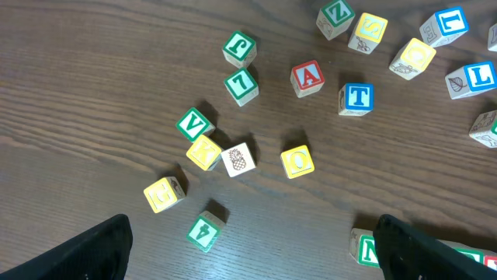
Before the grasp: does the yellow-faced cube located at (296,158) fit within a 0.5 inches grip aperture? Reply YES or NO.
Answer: NO
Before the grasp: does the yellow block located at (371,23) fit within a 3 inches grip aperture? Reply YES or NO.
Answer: YES
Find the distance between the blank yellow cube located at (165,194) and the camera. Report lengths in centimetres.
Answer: 28.0 centimetres
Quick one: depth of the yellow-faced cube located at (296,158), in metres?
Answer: 0.275 metres
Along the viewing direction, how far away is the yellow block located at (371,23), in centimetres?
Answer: 28.6 centimetres
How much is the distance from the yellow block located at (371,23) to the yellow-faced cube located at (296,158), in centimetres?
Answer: 17.7 centimetres
